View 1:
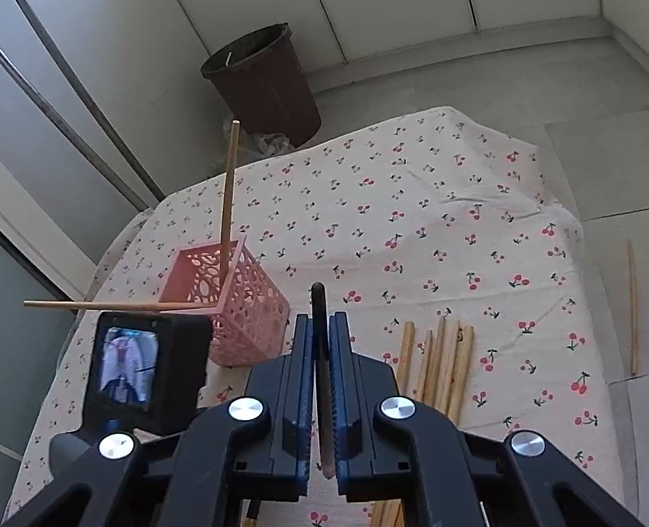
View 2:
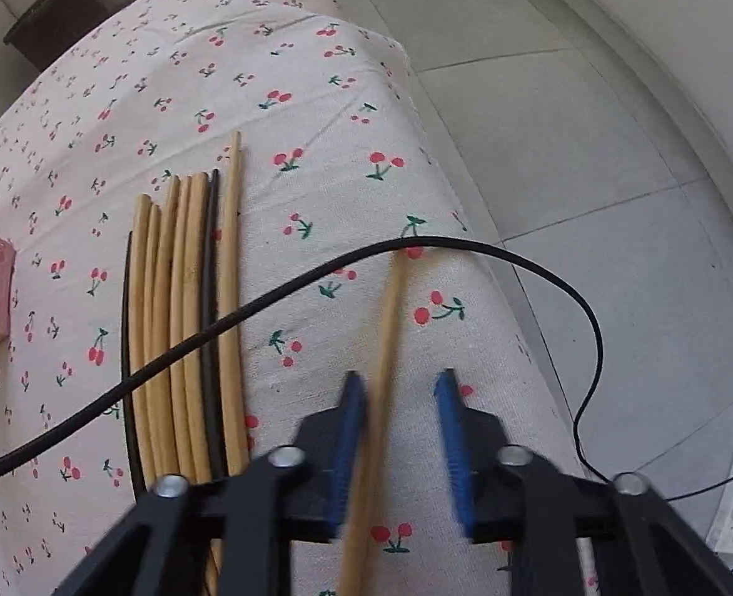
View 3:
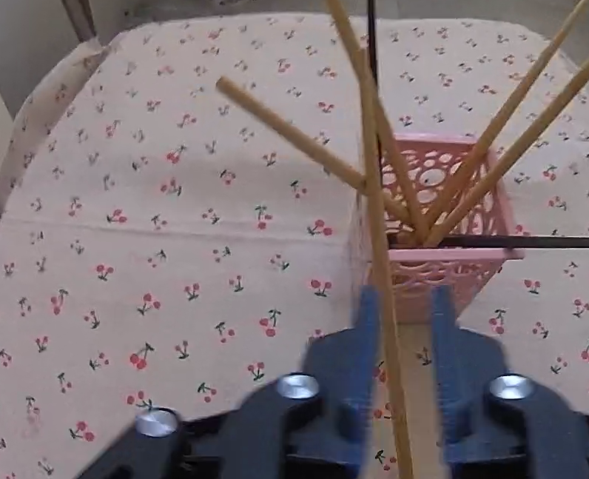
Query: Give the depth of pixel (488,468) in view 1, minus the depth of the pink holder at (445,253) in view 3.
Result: -130 millimetres
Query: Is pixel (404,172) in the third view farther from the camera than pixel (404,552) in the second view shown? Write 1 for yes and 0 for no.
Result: 1
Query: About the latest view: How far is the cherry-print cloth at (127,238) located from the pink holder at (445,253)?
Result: 223 millimetres
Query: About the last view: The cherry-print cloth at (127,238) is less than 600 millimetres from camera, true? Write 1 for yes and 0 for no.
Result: 1
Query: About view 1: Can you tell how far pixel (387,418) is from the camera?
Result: 77 millimetres
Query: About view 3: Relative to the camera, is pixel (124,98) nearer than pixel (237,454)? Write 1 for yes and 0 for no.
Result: 0
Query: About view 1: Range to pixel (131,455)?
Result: 64 millimetres
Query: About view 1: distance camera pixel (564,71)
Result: 889 millimetres
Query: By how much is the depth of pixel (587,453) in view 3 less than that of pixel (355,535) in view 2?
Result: 53 millimetres
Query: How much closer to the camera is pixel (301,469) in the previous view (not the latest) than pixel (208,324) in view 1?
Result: 145 millimetres
